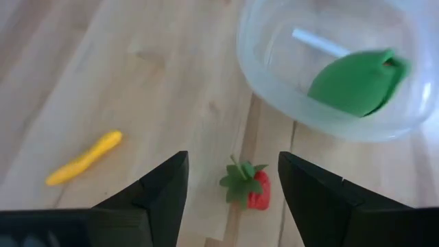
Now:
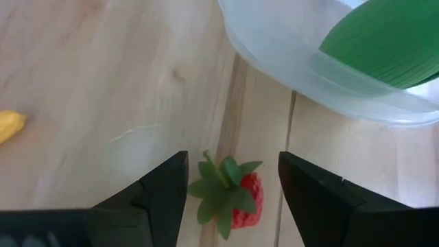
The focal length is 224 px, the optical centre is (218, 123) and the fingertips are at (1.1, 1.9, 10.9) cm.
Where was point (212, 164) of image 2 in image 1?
[236, 165]
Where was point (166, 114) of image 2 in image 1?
[206, 133]
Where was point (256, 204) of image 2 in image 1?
[265, 193]
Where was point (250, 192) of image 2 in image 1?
[261, 184]
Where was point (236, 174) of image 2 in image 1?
[251, 171]
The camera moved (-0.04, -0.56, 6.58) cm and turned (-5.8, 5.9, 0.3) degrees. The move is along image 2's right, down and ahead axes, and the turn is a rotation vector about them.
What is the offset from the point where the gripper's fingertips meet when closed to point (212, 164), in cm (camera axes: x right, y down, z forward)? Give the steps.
Match in image 1: (236, 165)
Lens distortion: small
Without the rotation = (236, 165) rotated by (5.8, -5.9, -0.3) degrees = (213, 142)
Parallax in y = 142 - 164 = -22 px
Pixels from centre = 142 - 123 = 19 px
Depth = (focal length · move down - pixels from centre · move ahead) / parallax = (224 · (-0.56) - 19 · 6.58) / (-22) = (-125.44 - 125.02) / (-22) = -250.46 / (-22) = 11.4 cm
Right of the camera = (x - centre x) · depth / focal length = (212 - 218) · 11.4 / 224 = -0.3 cm
Down from the camera = (y - centre y) · depth / focal length = (164 - 123) · 11.4 / 224 = 2.1 cm
Offset = (right, down, depth) - fingertips = (-0.3, 2.1, 11.4) - (1.1, 1.9, 10.9) = (-1.4, 0.2, 0.5) cm
Between the fingers? yes
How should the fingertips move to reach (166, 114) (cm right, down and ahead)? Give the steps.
Match in image 1: (206, 133)
Lens distortion: small
Without the rotation = (206, 133) rotated by (5.8, -5.9, -0.3) degrees = (183, 110)
Parallax in x = 183 - 166 = 17 px
Pixels from centre = 183 - 218 = -35 px
Depth = (focal length · move right - pixels from centre · move ahead) / parallax = (224 · (-0.04) - (-35) · 6.58) / 17 = (-8.96 - (-230.3)) / 17 = 221.34 / 17 = 13.0 cm
Right of the camera = (x - centre x) · depth / focal length = (166 - 218) · 13.0 / 224 = -3.0 cm
Down from the camera = (y - centre y) · depth / focal length = (114 - 123) · 13.0 / 224 = -0.5 cm
Offset = (right, down, depth) - fingertips = (-3.0, -0.5, 13.0) - (1.1, 1.9, 10.9) = (-4.1, -2.4, 2.1) cm
Between the fingers? no
